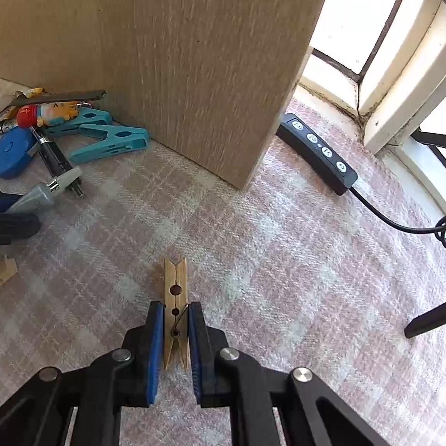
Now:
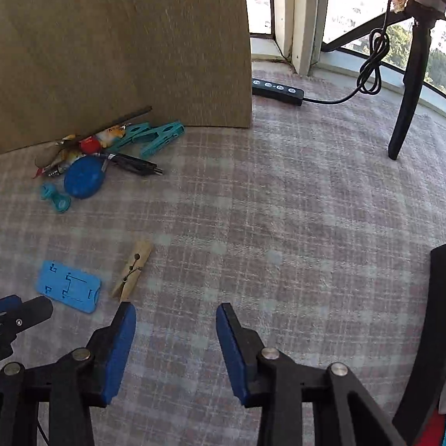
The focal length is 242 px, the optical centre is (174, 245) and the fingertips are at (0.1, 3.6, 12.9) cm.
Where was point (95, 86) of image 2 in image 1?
[70, 39]
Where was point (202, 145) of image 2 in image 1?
[156, 181]
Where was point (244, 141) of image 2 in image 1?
[217, 207]
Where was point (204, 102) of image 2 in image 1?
[187, 123]
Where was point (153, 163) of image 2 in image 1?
[78, 175]
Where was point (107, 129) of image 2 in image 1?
[54, 103]
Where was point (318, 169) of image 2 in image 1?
[299, 312]
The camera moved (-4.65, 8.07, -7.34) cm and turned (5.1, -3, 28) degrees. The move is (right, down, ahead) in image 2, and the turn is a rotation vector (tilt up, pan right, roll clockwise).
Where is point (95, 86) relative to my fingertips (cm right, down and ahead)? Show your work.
Same point in image 1: (70, 39)
Lens distortion: too large to triangulate
Depth by eye ≈ 20.4 cm
Right of the camera ≈ -8.4 cm
Down from the camera ≈ -16.8 cm
From the fingertips = (right, down, depth) − fingertips = (-8.4, -16.8, 20.4) − (0.1, 3.6, 12.9) = (-8.5, -20.4, 7.5) cm
Between the fingers? no
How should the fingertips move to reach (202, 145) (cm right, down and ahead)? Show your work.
Same point in image 1: (156, 181)
Lens distortion: too large to triangulate
Depth by eye ≈ 21.9 cm
Right of the camera ≈ 2.7 cm
Down from the camera ≈ -9.8 cm
From the fingertips = (right, down, depth) − fingertips = (2.7, -9.8, 21.9) − (0.1, 3.6, 12.9) = (2.6, -13.4, 9.0) cm
Between the fingers? no
